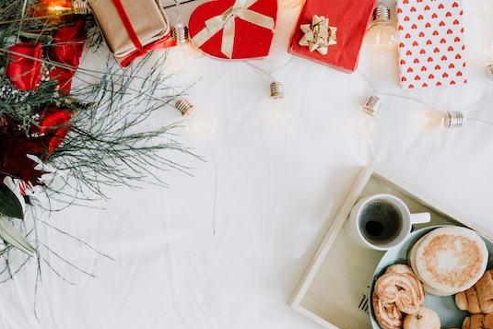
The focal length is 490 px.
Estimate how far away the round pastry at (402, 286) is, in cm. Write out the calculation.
Opposite edges: (382, 273), (419, 308)
Physical span ≈ 8.8 cm
Apparent span = sqrt((419 - 382)^2 + (308 - 273)^2) = 51 px
Distance = focal length * physical span / apparent span = 490 * 8.8 / 51 = 84.5 cm
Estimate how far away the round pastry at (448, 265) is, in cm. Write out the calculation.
Opposite edges: (409, 260), (487, 260)
Physical span ≈ 13.8 cm
Apparent span = 487 - 409 = 78 px
Distance = focal length * physical span / apparent span = 490 * 13.8 / 78 = 86.7 cm
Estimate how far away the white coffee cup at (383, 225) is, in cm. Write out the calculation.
Opposite edges: (347, 220), (430, 220)
Physical span ≈ 14.8 cm
Apparent span = 430 - 347 = 83 px
Distance = focal length * physical span / apparent span = 490 * 14.8 / 83 = 87.4 cm
